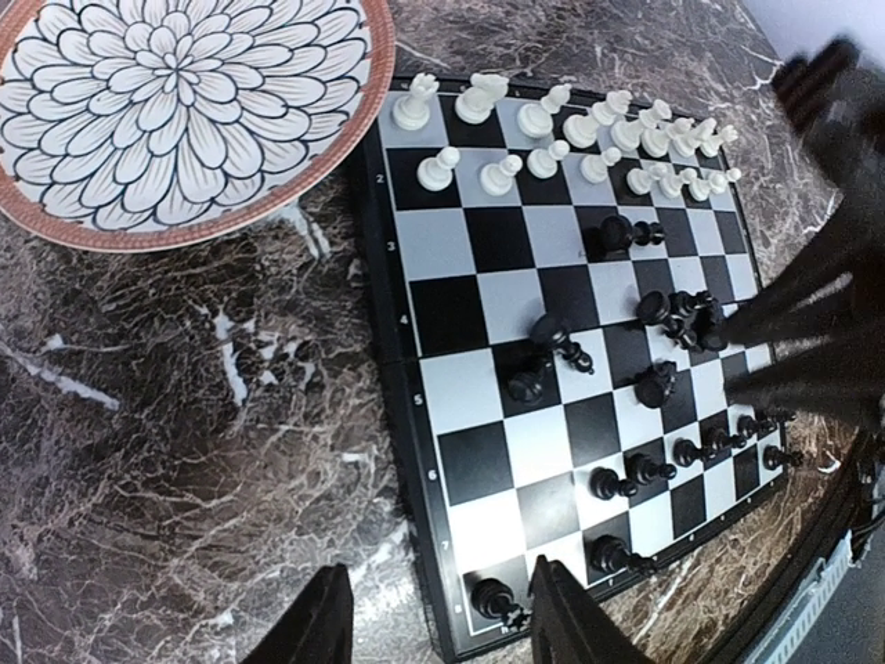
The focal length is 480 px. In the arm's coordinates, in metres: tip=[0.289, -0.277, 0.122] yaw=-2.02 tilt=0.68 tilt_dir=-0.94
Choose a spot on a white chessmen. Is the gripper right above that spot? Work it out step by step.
White chessmen: pixel (410, 109)
Spot straight below the gripper: (351, 502)
Gap right in the picture: about 0.019 m
Gap up in the picture: about 0.171 m
Picture right, in the arm's axes = (cos(yaw), sin(yaw)) = (cos(-2.02), sin(-2.02)) = (-0.434, -0.901)
Picture up, in the arm's axes = (-sin(yaw), cos(yaw)) = (0.901, -0.434)
Move = gap right * picture right + gap up * picture up = 0.019 * (-0.434, -0.901) + 0.171 * (0.901, -0.434) = (0.146, -0.091) m
Target = tip + move = (0.289, -0.277) + (0.146, -0.091) = (0.435, -0.368) m
Distance to move = sqrt(0.146^2 + (-0.091)^2) = 0.172 m
Lined up (within 0.02 m)? 0.172 >= 0.02, so no
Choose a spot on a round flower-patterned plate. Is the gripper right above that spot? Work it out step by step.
Round flower-patterned plate: pixel (163, 123)
Spot straight below the gripper: (351, 502)
Gap right in the picture: about -0.093 m
Gap up in the picture: about 0.164 m
Picture right, in the arm's axes = (cos(yaw), sin(yaw)) = (cos(-2.02), sin(-2.02)) = (-0.434, -0.901)
Picture up, in the arm's axes = (-sin(yaw), cos(yaw)) = (0.901, -0.434)
Move = gap right * picture right + gap up * picture up = -0.093 * (-0.434, -0.901) + 0.164 * (0.901, -0.434) = (0.188, 0.013) m
Target = tip + move = (0.289, -0.277) + (0.188, 0.013) = (0.477, -0.264) m
Distance to move = sqrt(0.188^2 + 0.013^2) = 0.188 m
Lined up (within 0.02 m)? 0.188 >= 0.02, so no
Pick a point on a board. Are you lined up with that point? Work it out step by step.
Board: pixel (468, 266)
Spot straight below the gripper: (351, 502)
Gap right in the picture: about 0.049 m
Gap up in the picture: about 0.101 m
Picture right, in the arm's axes = (cos(yaw), sin(yaw)) = (cos(-2.02), sin(-2.02)) = (-0.434, -0.901)
Picture up, in the arm's axes = (-sin(yaw), cos(yaw)) = (0.901, -0.434)
Move = gap right * picture right + gap up * picture up = 0.049 * (-0.434, -0.901) + 0.101 * (0.901, -0.434) = (0.070, -0.088) m
Target = tip + move = (0.289, -0.277) + (0.070, -0.088) = (0.359, -0.365) m
Distance to move = sqrt(0.070^2 + (-0.088)^2) = 0.112 m
Lined up (within 0.02 m)? 0.112 >= 0.02, so no
